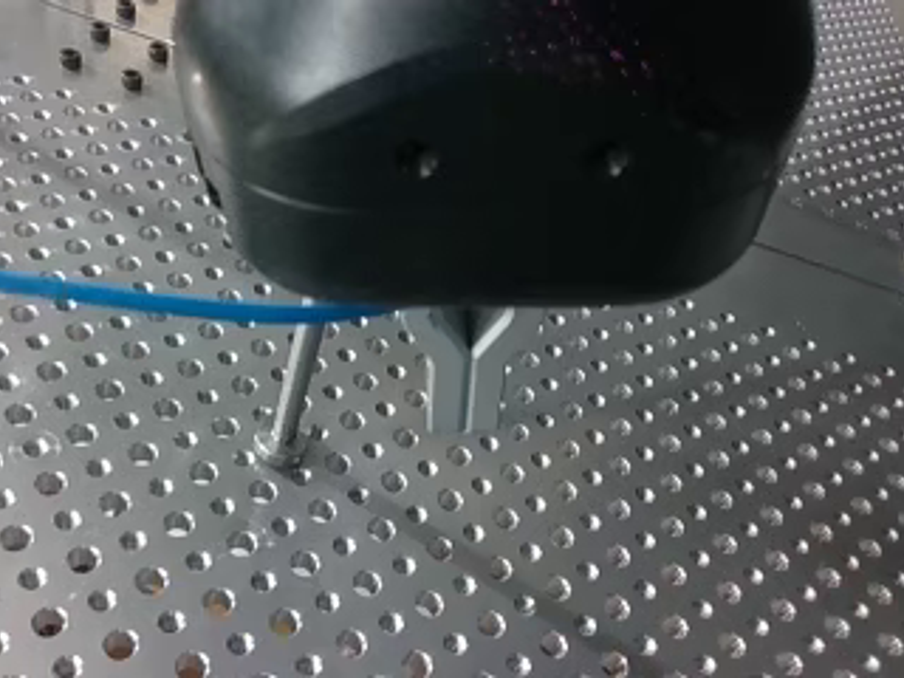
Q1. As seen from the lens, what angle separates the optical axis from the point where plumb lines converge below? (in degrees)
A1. 47°

